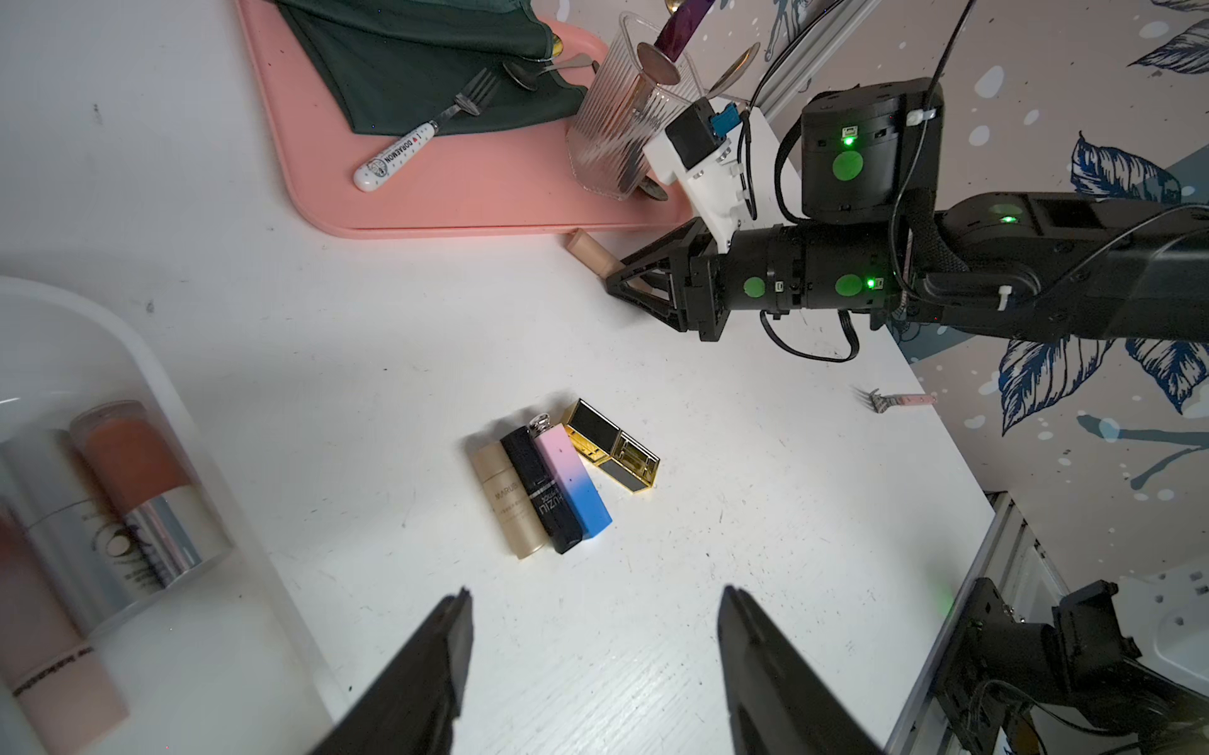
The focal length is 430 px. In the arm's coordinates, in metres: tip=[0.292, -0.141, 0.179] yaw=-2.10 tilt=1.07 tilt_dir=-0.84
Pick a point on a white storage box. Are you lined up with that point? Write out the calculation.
White storage box: at (150, 365)
Where the gripper would land if it went straight down: (438, 620)
Gap right in the image ~ -0.128 m
Gap up in the image ~ 0.073 m
Image right, in the arm's axes = (cos(yaw), sin(yaw)) = (cos(-2.10), sin(-2.10)) = (-0.505, -0.863)
Image up, in the arm's axes = (-sin(yaw), cos(yaw)) = (0.863, -0.505)
Move = gap right * image right + gap up * image up = -0.128 * (-0.505, -0.863) + 0.073 * (0.863, -0.505) = (0.128, 0.074) m
New position = tip + move = (0.292, -0.141) + (0.128, 0.074) = (0.420, -0.067) m
Length of the move = sqrt(0.128**2 + 0.074**2) = 0.148 m
Lined up (within 0.02 m)? 0.148 >= 0.02, so no
